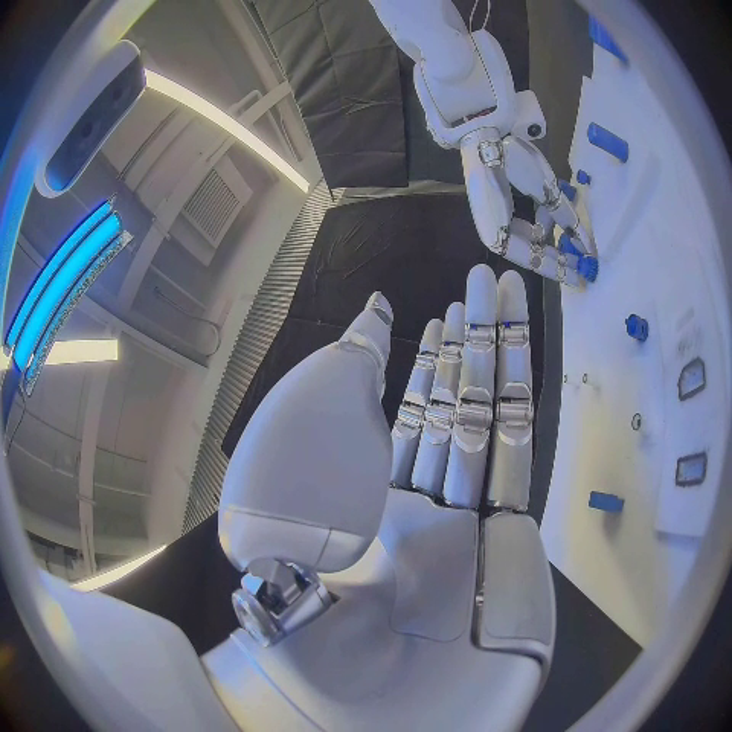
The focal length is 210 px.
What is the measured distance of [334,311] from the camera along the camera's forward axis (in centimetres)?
102.2

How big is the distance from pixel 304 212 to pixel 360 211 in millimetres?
799

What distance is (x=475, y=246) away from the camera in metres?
0.788

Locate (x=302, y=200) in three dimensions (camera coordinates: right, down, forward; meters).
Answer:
(-0.662, -1.327, 1.760)

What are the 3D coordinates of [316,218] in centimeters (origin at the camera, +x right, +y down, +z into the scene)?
(-43.3, -97.4, 151.1)

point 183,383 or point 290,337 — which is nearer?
point 290,337

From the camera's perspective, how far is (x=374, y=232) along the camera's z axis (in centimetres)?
106.9

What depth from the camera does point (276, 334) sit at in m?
1.178

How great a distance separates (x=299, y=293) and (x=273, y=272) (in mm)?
559

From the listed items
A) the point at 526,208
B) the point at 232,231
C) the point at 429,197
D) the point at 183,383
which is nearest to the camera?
the point at 526,208

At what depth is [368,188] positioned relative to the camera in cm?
123.3

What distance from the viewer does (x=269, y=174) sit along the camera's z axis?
1.902 meters

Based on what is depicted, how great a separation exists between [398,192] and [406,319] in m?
0.745

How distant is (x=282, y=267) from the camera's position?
149.4 centimetres

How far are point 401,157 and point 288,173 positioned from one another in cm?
107.7

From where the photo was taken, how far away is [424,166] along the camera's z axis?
0.968 metres

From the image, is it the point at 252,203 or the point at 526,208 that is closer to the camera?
the point at 526,208

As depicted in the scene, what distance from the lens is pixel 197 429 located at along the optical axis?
135.1 cm

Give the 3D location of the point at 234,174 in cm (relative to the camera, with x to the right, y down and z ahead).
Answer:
(-141.0, -161.0, 154.9)

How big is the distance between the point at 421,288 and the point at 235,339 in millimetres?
1452

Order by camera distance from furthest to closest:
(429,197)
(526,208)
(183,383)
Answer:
1. (183,383)
2. (429,197)
3. (526,208)

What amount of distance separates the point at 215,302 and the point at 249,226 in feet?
2.432

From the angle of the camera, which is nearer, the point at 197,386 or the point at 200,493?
the point at 200,493
